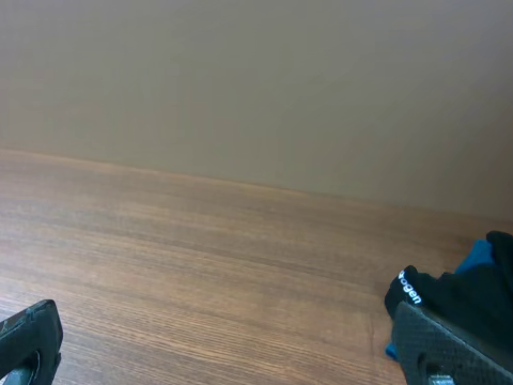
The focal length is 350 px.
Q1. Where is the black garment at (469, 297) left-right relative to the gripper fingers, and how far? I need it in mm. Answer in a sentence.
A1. Compared with the fingertips, the black garment at (469, 297) sits off to the side by 244 mm to the right.

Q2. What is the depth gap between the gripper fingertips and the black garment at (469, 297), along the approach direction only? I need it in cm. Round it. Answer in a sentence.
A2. Along the tool axis, the black garment at (469, 297) sits beyond the tool tip by 21 cm.

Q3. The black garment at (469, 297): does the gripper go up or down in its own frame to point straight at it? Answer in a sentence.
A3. In gripper coordinates, the vertical direction toward the black garment at (469, 297) is down.

